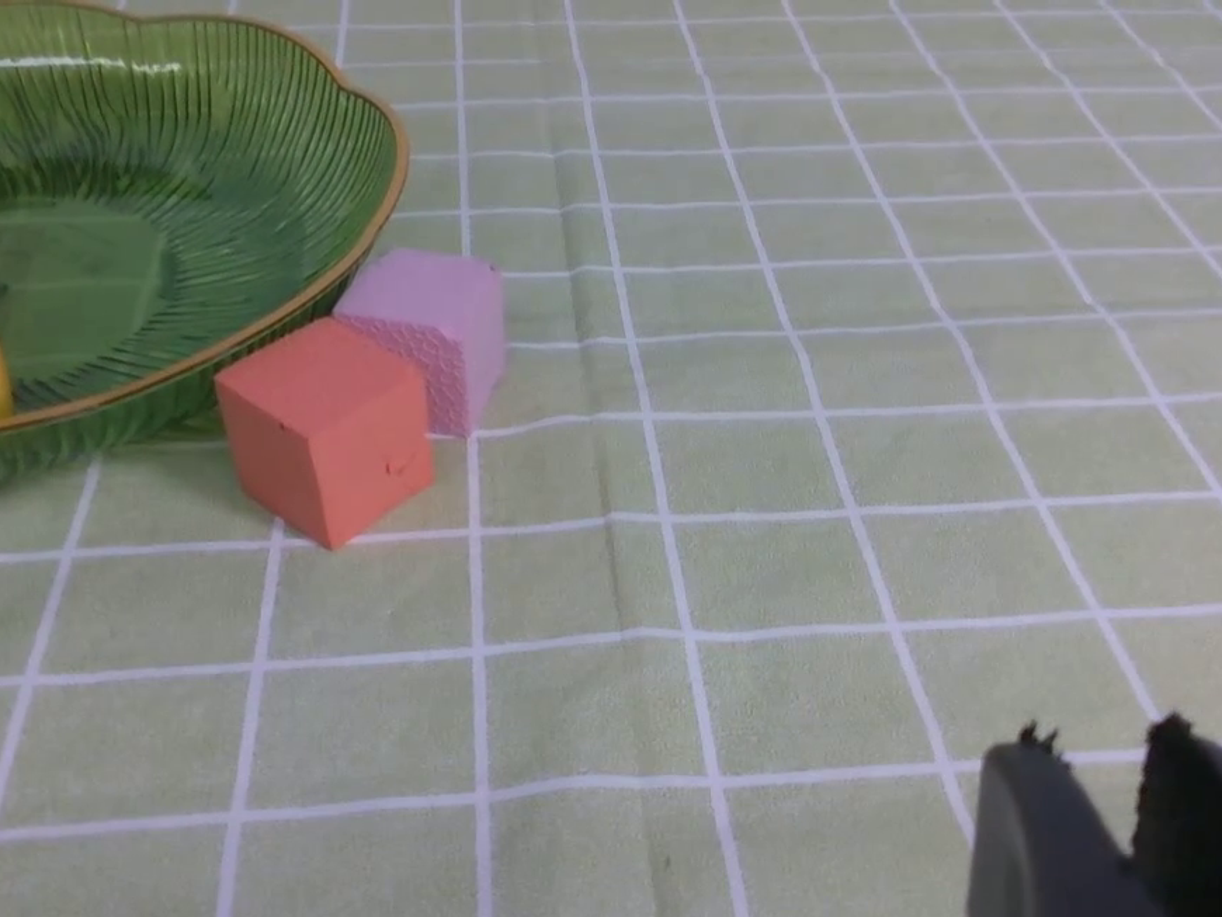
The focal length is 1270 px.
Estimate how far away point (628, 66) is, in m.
0.563
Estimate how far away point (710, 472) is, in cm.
35.9
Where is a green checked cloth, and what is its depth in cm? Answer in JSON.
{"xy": [972, 451], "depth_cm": 36.9}
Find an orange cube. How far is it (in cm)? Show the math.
Location: (323, 398)
Endpoints: (240, 479), (424, 383)
Apparent size = sqrt((424 - 240)^2 + (479 - 383)^2) = 208 px
Real size ≈ 5.6 cm
Depth = focal length * real size / apparent size = 1270 * 5.6 / 208 = 34.2 cm
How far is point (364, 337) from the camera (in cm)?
33.4
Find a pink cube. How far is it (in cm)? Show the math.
Location: (423, 299)
Endpoints: (383, 254), (494, 385)
Apparent size = sqrt((494 - 383)^2 + (385 - 254)^2) = 172 px
Real size ≈ 4.8 cm
Depth = focal length * real size / apparent size = 1270 * 4.8 / 172 = 35.4 cm
